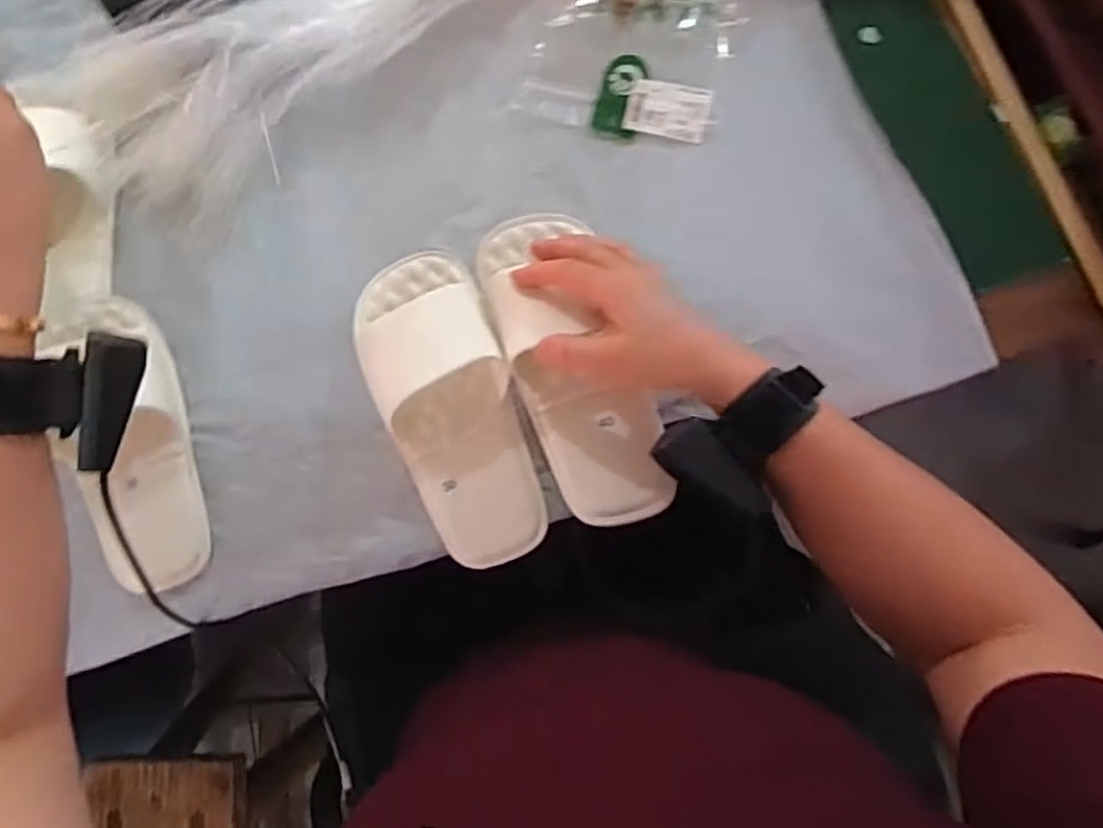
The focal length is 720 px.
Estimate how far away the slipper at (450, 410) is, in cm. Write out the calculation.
Edges: (392, 264), (510, 561)
Real size across the view: about 23.4 cm
Size in pixels = sqrt((510 - 392)^2 + (561 - 264)^2) = 320 px
Distance from the camera = focal length * real size / size in pixels = 720 * 23.4 / 320 = 52.6 cm
